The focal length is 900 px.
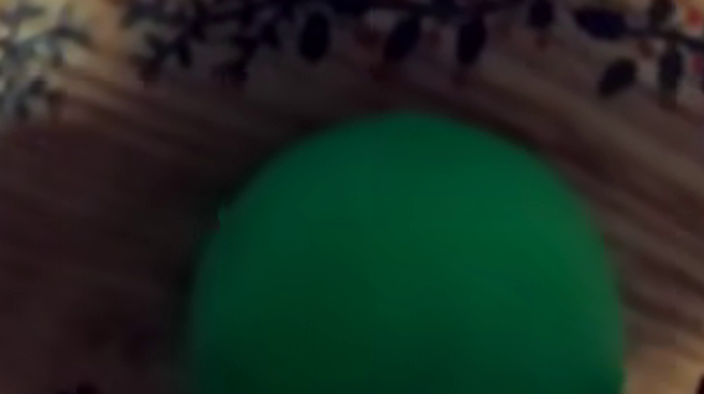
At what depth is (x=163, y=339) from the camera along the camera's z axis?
0.159 m

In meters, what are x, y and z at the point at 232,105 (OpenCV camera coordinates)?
(-0.019, -0.014, 0.142)

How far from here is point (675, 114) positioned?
146mm

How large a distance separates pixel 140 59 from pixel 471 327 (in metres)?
0.068

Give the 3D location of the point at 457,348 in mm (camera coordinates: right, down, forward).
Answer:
(12, 18, 105)

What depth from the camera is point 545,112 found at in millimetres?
146

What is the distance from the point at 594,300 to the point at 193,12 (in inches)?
2.89

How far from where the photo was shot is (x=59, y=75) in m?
0.137

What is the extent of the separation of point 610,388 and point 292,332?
1.66 inches

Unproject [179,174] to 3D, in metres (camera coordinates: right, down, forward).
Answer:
(-0.028, -0.004, 0.146)

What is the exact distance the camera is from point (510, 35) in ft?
0.460

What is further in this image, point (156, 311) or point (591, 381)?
point (156, 311)

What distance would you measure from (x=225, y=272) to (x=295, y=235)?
0.039 ft

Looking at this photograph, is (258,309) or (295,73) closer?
(258,309)

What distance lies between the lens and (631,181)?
15.1 centimetres

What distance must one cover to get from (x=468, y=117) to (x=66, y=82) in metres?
0.065

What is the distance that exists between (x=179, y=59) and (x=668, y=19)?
3.10 inches

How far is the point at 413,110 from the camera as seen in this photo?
14.5 centimetres

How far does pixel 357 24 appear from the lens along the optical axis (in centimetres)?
13.8

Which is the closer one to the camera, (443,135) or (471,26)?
(443,135)

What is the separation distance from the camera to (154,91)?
14.0 centimetres
